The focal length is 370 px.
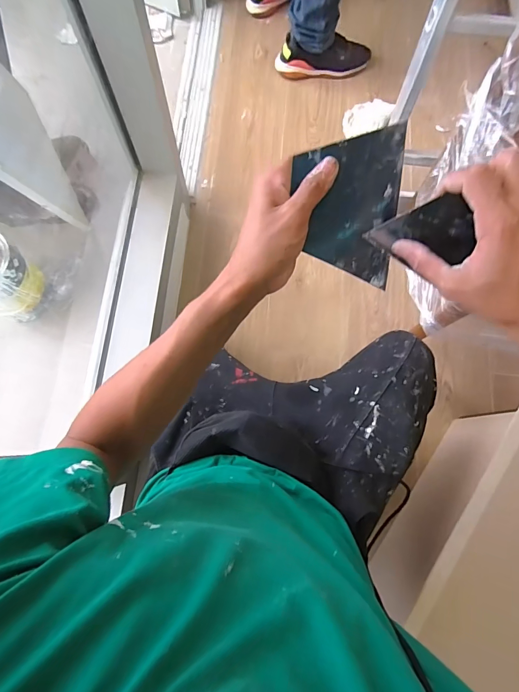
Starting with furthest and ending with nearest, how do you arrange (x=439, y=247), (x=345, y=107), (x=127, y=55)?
(x=345, y=107) > (x=127, y=55) > (x=439, y=247)

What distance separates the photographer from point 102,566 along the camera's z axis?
9.23 inches

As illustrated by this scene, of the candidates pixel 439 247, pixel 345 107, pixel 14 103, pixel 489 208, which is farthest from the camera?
pixel 345 107

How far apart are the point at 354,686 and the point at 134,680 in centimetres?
12.2

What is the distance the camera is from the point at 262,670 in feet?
0.651

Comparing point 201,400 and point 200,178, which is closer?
point 201,400

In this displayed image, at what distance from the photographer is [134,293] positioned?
0.846 metres

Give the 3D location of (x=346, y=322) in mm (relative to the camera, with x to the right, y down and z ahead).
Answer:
(239, -63, 1014)

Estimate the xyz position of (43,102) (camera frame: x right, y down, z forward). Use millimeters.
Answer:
(-709, -800, 1215)

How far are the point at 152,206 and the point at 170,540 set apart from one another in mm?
803

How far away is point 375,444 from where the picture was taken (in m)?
0.590

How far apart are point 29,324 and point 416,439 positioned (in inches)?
40.86

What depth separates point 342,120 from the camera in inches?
46.42

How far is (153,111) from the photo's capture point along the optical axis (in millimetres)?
772

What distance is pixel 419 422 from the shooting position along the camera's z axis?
2.096ft

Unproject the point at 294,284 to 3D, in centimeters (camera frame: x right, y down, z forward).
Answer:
(9.8, -17.3, 103.9)

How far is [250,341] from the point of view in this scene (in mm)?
984

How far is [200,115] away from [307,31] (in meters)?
0.395

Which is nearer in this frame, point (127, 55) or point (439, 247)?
point (439, 247)

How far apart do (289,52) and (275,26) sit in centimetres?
23.9

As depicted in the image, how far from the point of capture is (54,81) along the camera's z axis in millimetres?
1236

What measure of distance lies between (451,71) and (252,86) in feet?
2.242

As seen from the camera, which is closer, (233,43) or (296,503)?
(296,503)
